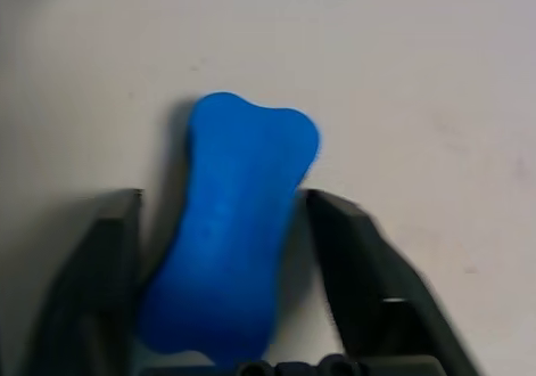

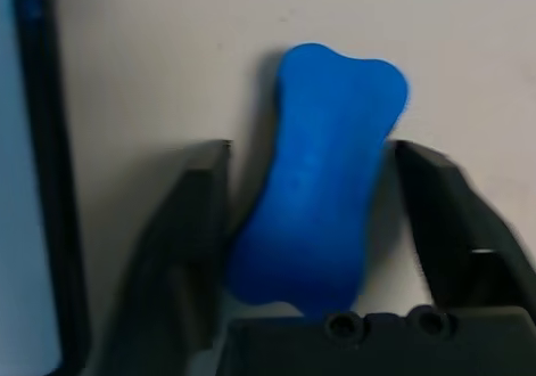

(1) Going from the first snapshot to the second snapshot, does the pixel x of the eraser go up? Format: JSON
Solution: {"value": "yes"}
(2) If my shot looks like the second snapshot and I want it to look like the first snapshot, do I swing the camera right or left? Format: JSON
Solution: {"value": "right"}
